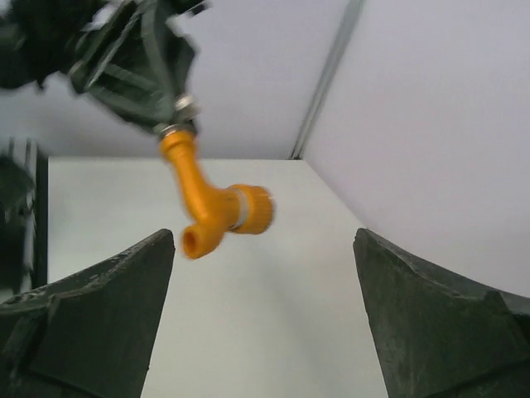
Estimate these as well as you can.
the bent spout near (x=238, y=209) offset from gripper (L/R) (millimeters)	left: 18
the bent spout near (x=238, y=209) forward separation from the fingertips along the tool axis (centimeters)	5.4
